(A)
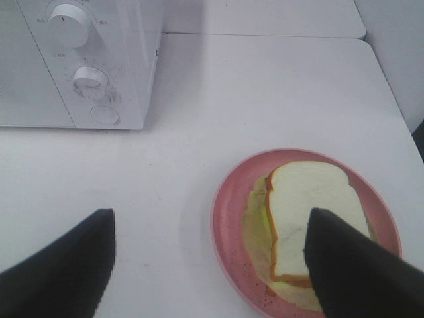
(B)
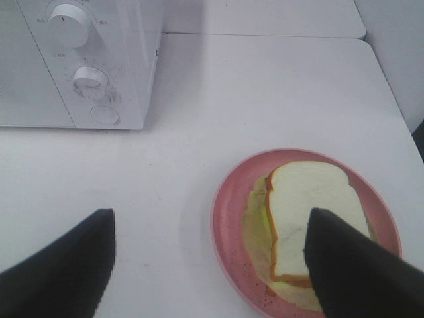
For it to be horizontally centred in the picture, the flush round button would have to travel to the right.
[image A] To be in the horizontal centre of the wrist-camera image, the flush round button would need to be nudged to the right.
